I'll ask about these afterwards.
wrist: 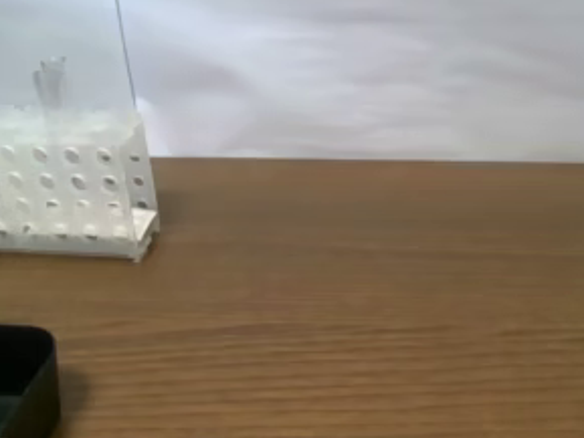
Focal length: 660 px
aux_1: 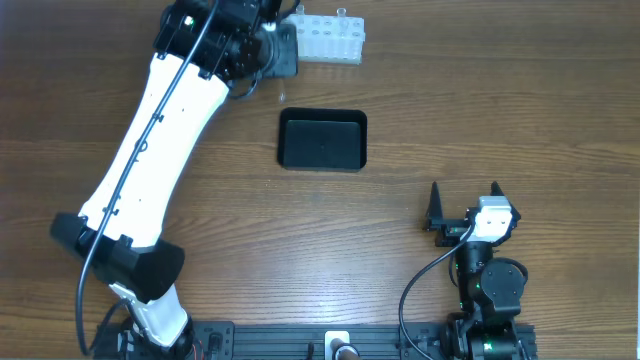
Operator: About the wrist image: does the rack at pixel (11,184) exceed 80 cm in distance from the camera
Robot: No.
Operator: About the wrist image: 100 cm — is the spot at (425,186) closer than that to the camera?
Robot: Yes.
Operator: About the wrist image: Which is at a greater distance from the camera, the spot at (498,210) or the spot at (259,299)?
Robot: The spot at (498,210).
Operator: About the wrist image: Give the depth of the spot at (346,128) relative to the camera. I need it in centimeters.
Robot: Around 62 cm.
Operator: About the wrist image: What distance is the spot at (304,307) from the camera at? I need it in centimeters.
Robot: Around 42 cm.
